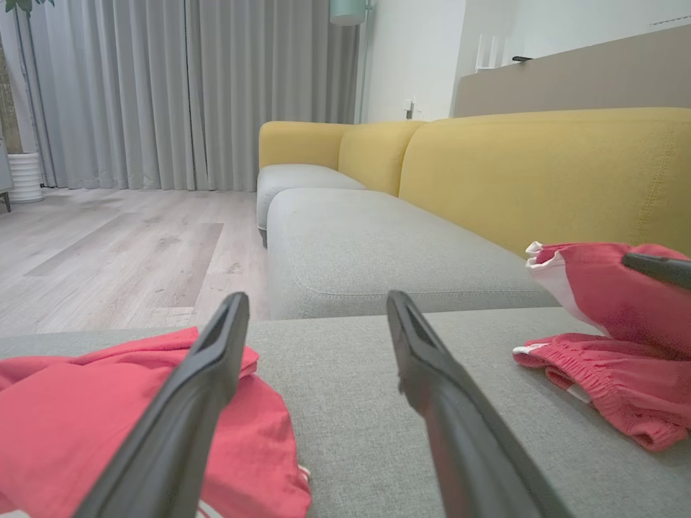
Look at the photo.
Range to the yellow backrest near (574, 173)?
0.773 m
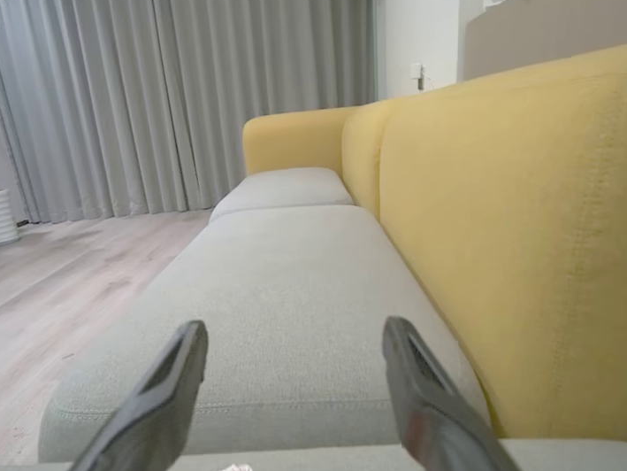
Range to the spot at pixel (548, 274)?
0.434 m
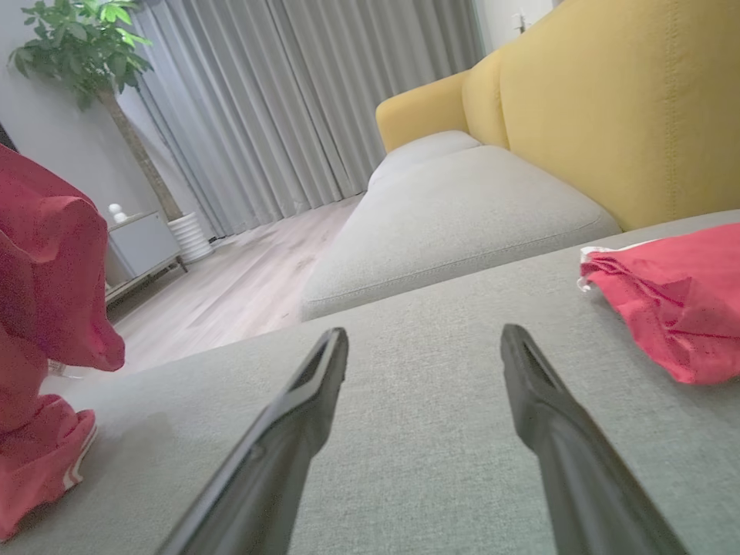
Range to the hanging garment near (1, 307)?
0.308 m
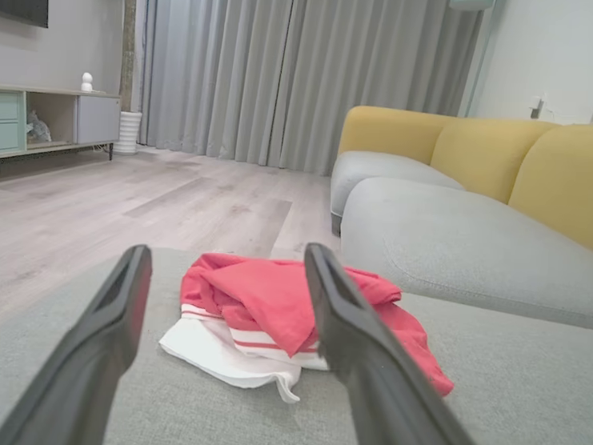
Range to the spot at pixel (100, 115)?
2.548 m
